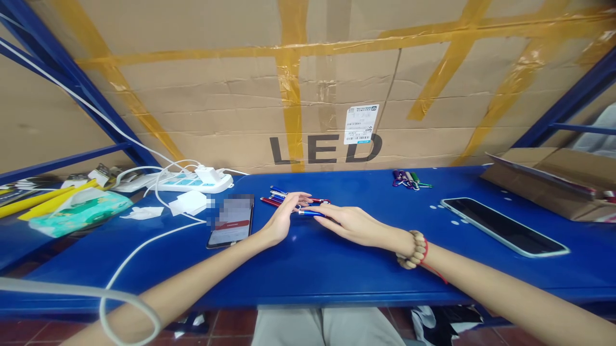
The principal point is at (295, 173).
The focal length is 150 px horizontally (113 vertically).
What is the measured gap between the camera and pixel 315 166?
510 millimetres

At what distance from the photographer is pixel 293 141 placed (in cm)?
44.7

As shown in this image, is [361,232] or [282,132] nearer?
[361,232]

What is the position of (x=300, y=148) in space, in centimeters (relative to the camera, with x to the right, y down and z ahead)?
(1.5, -10.0, 46.4)

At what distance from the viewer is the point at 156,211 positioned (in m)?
0.347

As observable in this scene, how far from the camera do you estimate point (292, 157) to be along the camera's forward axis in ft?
1.597

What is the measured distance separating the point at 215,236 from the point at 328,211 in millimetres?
217

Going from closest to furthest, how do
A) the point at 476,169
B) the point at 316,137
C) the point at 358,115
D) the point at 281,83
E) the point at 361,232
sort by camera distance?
the point at 361,232
the point at 281,83
the point at 358,115
the point at 316,137
the point at 476,169

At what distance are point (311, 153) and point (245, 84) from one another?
0.915 feet

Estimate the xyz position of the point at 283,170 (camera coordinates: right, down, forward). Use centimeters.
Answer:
(-4.3, -1.5, 51.8)

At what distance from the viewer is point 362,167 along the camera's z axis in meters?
0.507

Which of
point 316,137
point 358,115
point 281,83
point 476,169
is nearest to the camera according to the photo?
point 281,83

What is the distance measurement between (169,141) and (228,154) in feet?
0.533

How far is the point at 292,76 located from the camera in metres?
0.332

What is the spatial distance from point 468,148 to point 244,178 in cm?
71.9

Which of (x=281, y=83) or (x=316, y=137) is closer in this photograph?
(x=281, y=83)

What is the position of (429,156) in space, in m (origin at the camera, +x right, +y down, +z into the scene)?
(0.426, -0.071, 0.484)

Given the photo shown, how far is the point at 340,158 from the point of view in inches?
19.15

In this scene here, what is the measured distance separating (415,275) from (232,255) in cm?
25.8

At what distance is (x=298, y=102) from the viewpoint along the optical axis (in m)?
0.368

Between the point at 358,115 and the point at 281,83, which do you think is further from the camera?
the point at 358,115

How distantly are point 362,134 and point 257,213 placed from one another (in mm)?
394

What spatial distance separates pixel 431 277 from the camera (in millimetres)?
208
